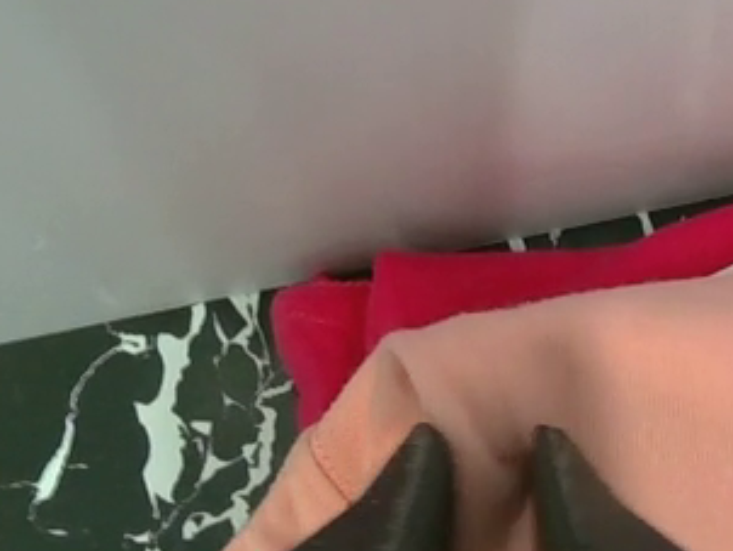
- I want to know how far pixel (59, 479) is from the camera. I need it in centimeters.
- Approximately 21.3 cm.
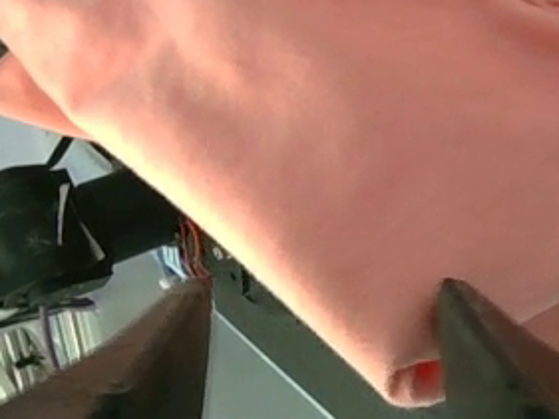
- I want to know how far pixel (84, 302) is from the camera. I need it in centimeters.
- Approximately 88.7 cm.
